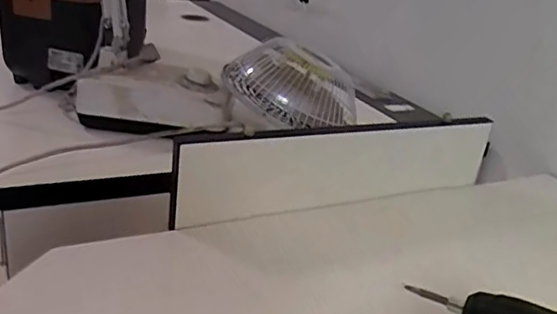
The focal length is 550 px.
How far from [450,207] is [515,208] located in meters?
0.08

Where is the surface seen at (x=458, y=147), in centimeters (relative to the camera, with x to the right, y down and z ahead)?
(20.8, -1.1, 64.1)

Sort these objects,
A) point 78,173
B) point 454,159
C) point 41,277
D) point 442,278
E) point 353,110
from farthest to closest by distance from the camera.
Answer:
point 353,110
point 454,159
point 78,173
point 442,278
point 41,277

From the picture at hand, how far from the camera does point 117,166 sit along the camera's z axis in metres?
0.60

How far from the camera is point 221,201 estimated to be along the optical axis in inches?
21.54

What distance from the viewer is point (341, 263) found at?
0.50 metres

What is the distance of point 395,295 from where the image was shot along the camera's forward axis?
45.4 centimetres

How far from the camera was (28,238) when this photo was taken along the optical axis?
0.62 metres

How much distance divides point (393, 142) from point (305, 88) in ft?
0.49

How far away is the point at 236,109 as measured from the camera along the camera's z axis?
2.754 ft

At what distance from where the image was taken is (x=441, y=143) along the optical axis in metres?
0.63

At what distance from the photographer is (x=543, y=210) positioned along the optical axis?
2.099ft

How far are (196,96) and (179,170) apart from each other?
0.21 metres

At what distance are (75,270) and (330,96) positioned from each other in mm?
399

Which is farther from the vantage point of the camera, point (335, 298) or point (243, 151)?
point (243, 151)

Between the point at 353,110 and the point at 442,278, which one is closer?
the point at 442,278

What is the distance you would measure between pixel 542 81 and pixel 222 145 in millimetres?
525

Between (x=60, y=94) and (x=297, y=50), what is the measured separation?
13.01 inches

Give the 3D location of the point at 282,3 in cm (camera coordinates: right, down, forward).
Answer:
(0.9, -36.3, 131.1)

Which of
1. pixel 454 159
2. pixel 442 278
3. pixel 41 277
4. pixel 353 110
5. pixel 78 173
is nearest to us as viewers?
pixel 41 277

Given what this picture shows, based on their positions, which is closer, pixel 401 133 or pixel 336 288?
pixel 336 288

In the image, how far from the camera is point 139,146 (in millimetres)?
617

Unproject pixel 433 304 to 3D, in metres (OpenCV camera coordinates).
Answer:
(0.123, 0.117, 0.441)
